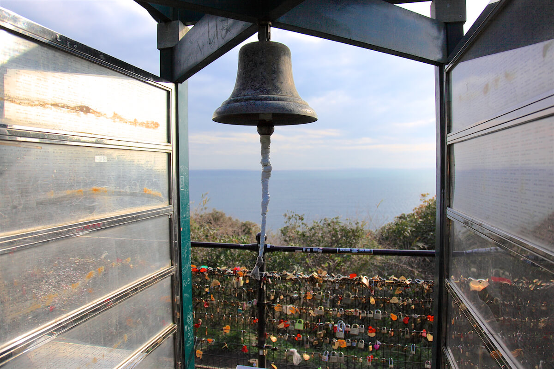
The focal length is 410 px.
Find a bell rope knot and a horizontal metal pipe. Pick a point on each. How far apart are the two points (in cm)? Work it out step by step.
Bell rope knot: pixel (264, 199), depth ≈ 189.5 cm
Horizontal metal pipe: pixel (315, 249), depth ≈ 263.0 cm
Gap across the image ≈ 45.7 cm
Depth gap = 263.0 - 189.5 = 73.5 cm
Total distance = sqrt(gap across the image^2 + depth gap^2) = sqrt(45.7^2 + 73.5^2) = 86.5 cm
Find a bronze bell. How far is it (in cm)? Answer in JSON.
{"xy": [265, 90], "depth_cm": 175.6}
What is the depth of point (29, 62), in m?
1.52
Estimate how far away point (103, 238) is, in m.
1.86
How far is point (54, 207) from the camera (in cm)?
162.1
